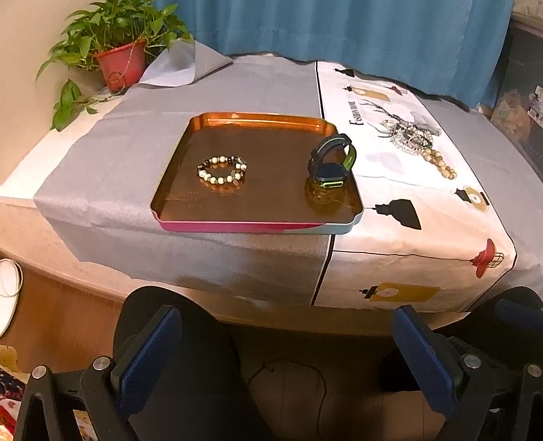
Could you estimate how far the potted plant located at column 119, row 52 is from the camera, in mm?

The depth is 479 mm.

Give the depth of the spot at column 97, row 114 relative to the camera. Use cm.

Close to 51.4 cm.

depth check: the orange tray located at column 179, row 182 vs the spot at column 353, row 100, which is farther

Probably the spot at column 353, row 100.

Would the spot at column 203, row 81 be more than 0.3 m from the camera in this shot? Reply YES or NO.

YES

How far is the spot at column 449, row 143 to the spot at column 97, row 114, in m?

They're about 0.860 m apart.

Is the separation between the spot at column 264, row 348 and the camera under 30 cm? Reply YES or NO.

NO

